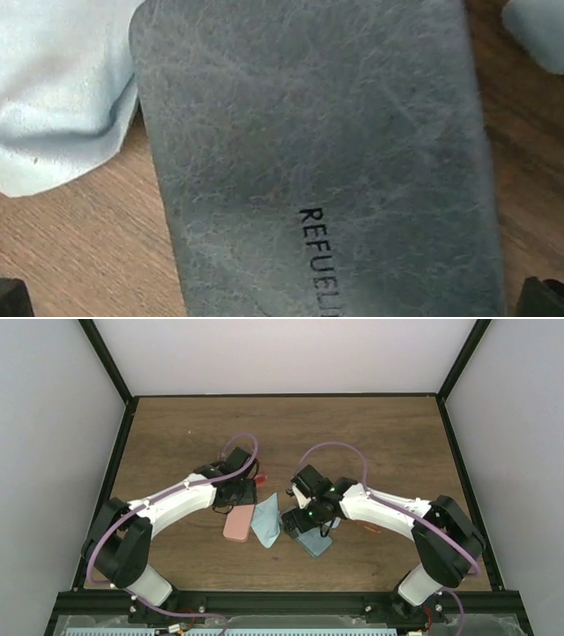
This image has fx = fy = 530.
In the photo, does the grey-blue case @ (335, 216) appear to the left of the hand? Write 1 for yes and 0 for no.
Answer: 0
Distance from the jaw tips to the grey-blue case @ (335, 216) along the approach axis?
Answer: 0.5 inches
